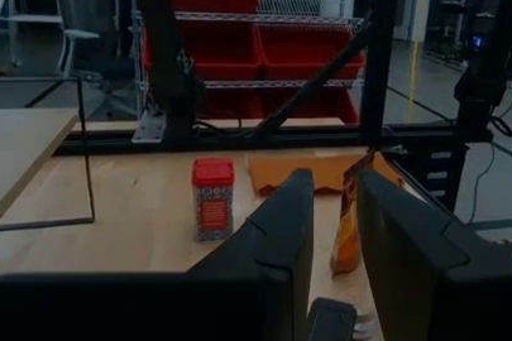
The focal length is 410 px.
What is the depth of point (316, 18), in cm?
222.3
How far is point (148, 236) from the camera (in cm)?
46.9
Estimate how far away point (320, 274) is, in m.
0.42
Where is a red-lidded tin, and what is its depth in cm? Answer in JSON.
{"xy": [214, 174], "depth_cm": 45.4}
